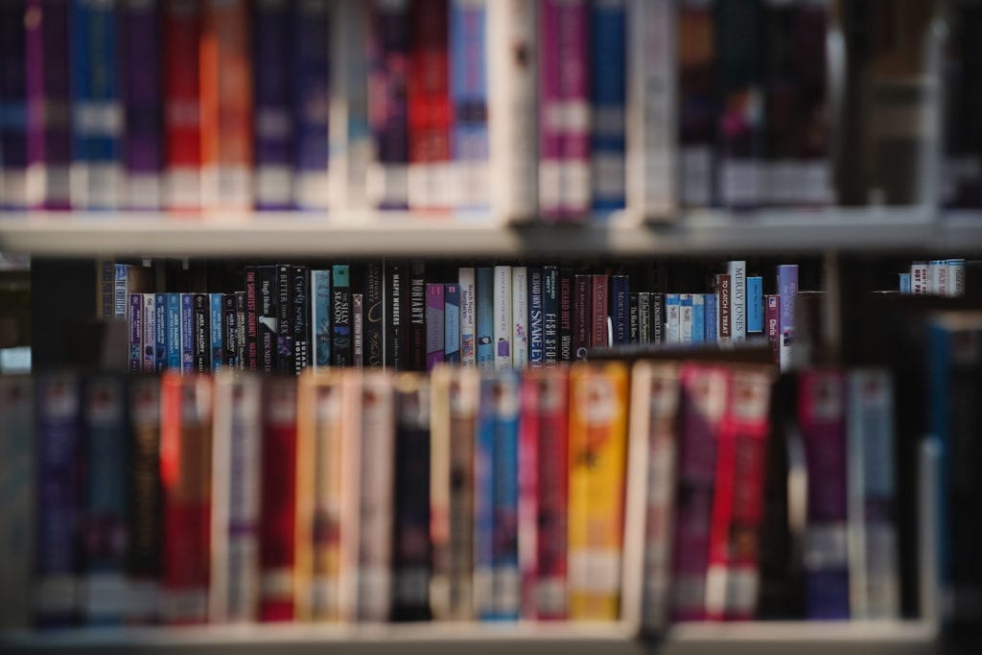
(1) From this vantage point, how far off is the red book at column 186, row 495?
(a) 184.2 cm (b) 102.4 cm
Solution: b
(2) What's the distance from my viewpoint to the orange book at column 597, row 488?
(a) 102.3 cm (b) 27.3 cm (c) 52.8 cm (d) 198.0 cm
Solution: a
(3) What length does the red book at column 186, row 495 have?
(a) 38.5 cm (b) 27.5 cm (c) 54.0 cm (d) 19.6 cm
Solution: d
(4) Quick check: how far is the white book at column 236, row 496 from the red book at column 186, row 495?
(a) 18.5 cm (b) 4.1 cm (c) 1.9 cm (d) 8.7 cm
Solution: b
